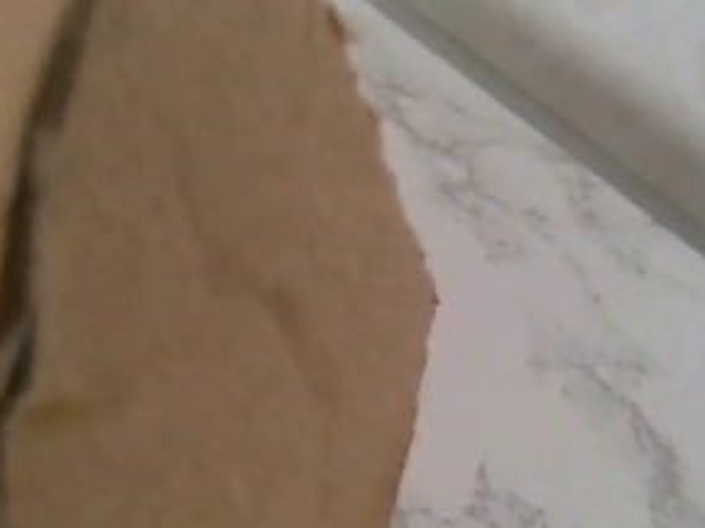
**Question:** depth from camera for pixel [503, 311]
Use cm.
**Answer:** 34.4 cm

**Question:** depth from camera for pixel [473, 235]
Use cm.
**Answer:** 36.9 cm

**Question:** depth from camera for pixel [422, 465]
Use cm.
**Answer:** 29.9 cm

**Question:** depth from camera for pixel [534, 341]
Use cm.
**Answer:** 33.5 cm

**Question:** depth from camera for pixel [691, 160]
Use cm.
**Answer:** 39.0 cm

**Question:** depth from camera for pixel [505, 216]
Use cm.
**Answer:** 37.7 cm

